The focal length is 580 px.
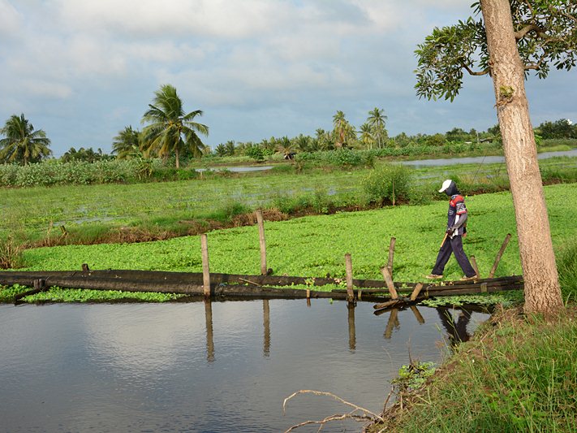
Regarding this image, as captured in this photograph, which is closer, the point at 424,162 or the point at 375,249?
the point at 375,249

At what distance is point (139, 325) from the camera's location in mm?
9625

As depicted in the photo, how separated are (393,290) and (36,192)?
29.7 metres

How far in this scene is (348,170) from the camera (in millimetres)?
48407

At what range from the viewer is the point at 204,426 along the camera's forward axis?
5.97m

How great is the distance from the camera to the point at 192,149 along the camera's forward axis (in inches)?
1802

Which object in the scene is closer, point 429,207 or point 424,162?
point 429,207

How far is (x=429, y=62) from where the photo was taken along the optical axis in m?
7.81

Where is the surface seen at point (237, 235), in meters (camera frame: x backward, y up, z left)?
(-17.24, -0.56, 1.52)

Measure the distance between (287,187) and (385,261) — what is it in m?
21.6

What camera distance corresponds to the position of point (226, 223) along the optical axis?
1950cm

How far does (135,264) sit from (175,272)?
8.72 feet

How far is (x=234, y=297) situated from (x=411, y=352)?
4282 mm

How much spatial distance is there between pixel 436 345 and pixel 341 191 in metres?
22.6

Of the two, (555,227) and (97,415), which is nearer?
(97,415)

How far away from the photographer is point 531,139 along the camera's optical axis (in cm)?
680

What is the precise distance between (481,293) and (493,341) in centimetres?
407

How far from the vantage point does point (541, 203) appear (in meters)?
6.83

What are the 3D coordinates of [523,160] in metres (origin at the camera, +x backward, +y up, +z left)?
(-6.74, 0.65, -2.74)

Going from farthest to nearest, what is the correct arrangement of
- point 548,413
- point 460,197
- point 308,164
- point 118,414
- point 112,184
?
point 308,164 > point 112,184 > point 460,197 > point 118,414 > point 548,413

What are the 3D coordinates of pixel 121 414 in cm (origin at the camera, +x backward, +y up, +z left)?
(-636, -217, 183)

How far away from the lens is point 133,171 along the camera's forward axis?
40.1 m

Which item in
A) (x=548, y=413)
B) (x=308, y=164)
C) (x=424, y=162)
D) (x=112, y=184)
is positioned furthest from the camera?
(x=424, y=162)
